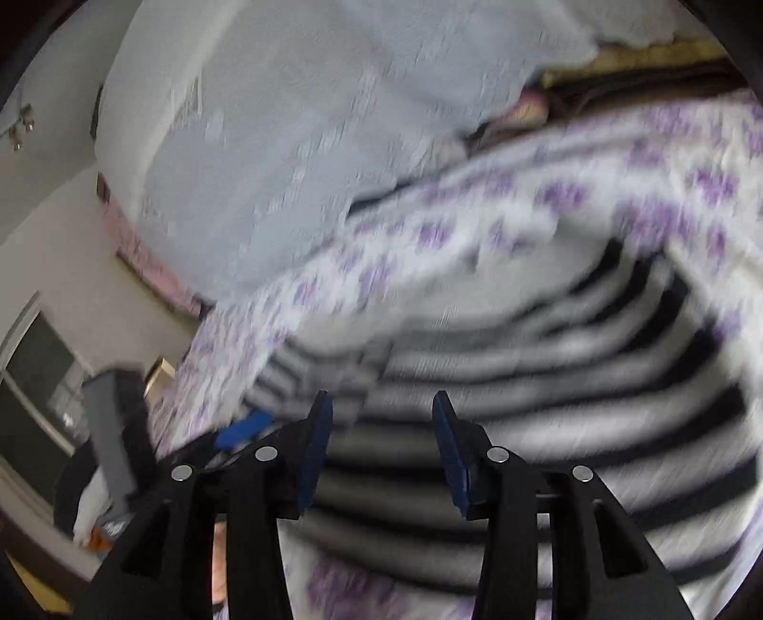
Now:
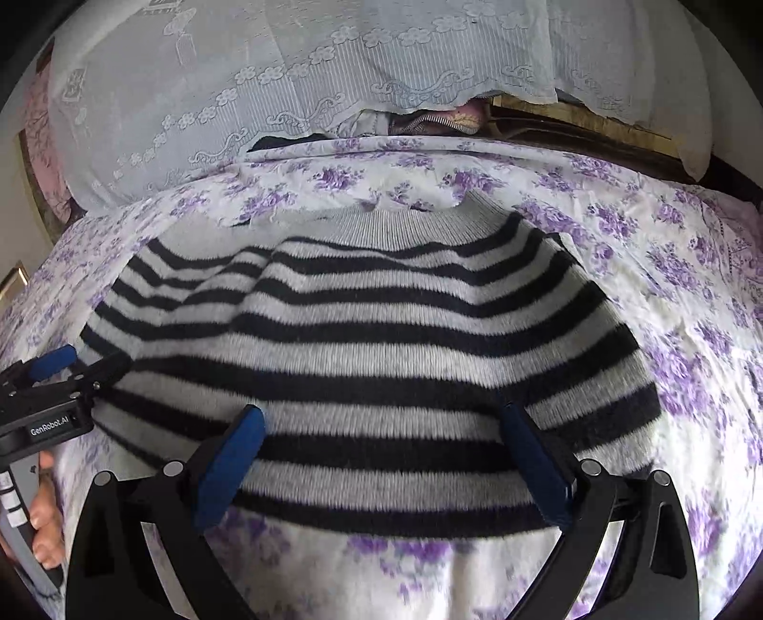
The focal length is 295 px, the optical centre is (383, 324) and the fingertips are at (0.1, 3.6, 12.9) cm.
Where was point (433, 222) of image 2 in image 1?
[534, 273]
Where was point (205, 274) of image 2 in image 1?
[340, 370]
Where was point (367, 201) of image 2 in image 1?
[469, 252]
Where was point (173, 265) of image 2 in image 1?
[310, 362]
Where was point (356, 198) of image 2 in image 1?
[458, 252]
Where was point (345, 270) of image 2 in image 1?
[460, 354]
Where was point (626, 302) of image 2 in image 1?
[746, 314]
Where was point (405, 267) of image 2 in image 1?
[513, 343]
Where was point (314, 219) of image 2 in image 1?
[424, 289]
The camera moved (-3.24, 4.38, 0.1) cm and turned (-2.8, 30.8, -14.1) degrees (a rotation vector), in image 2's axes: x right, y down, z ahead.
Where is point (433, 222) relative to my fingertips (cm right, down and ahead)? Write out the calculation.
Same point in image 1: (534, 273)
Lens distortion: too large to triangulate
Depth ≈ 22.2 cm
Right of the camera ≈ 4.0 cm
Down from the camera ≈ -8.1 cm
Offset = (right, down, depth) - fingertips = (4.0, -8.1, 22.2) - (0.1, 3.6, 12.9) = (3.9, -11.7, 9.3) cm
Between the fingers? no
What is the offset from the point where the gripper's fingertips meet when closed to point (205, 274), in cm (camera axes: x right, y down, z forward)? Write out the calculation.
Same point in image 1: (340, 370)
Lens distortion: too large to triangulate
Depth ≈ 20.7 cm
Right of the camera ≈ -14.5 cm
Down from the camera ≈ -4.0 cm
Offset = (right, down, depth) - fingertips = (-14.5, -4.0, 20.7) - (0.1, 3.6, 12.9) = (-14.6, -7.6, 7.8) cm
Between the fingers? no
